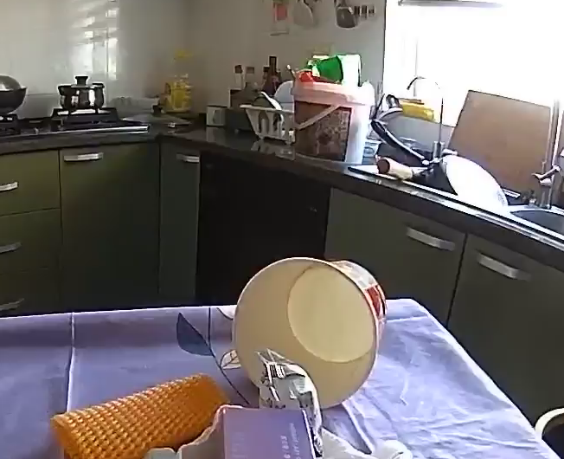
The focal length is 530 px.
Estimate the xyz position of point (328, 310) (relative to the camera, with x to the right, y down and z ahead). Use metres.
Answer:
(0.036, 0.061, 0.409)

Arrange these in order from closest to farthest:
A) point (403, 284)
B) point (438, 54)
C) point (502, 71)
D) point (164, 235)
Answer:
1. point (403, 284)
2. point (502, 71)
3. point (438, 54)
4. point (164, 235)

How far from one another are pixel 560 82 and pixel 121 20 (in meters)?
1.872

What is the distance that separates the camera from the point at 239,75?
7.509ft

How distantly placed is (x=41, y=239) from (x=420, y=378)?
157.4 centimetres

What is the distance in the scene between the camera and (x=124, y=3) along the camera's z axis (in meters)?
2.282

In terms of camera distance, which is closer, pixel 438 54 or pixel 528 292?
pixel 528 292

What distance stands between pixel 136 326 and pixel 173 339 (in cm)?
4.2

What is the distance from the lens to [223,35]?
7.762ft

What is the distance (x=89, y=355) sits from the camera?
1.613 feet

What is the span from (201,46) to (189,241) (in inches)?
43.36

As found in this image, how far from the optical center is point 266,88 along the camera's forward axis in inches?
84.55

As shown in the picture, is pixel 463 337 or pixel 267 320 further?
pixel 463 337

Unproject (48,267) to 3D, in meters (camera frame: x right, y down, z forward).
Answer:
(-0.835, 0.119, 1.791)

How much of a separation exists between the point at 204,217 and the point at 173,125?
0.544m

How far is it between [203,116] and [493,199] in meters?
1.512

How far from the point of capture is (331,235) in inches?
53.47

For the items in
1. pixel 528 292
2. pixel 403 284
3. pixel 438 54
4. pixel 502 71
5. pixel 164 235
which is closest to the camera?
pixel 528 292

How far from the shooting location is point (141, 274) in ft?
6.730

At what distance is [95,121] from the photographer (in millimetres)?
2005

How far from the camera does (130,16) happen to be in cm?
231.0

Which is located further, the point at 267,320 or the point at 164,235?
the point at 164,235

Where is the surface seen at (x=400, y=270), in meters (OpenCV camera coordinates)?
(0.271, 0.083, 1.192)
